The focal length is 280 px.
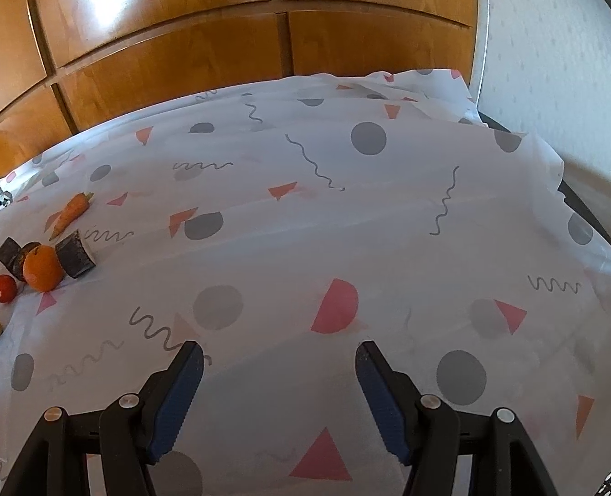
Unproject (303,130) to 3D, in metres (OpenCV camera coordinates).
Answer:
(0.000, -0.108, 0.241)

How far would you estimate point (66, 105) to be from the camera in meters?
0.301

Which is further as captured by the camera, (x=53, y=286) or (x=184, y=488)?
(x=53, y=286)

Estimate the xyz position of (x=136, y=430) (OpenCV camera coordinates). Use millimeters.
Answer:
(-47, 51, 56)

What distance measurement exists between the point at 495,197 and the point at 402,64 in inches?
13.50

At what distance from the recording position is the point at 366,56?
389 mm

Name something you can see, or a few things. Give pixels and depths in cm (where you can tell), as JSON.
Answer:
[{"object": "worktop", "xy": [331, 235], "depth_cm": 18.8}, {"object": "small red fruit", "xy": [5, 289]}, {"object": "carrot", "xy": [71, 215], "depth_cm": 21.5}]

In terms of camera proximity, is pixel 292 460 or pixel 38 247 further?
pixel 38 247

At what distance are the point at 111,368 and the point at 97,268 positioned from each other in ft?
0.300

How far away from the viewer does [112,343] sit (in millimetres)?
134

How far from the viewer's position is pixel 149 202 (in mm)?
227

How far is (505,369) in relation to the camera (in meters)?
0.118

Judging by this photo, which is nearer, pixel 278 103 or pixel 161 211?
pixel 161 211

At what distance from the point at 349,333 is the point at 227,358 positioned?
0.212 feet

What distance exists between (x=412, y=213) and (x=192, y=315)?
0.169m

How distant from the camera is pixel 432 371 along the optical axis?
0.123 meters

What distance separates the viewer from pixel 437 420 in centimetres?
6.3

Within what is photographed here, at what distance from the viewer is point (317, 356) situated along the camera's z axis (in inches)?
5.16
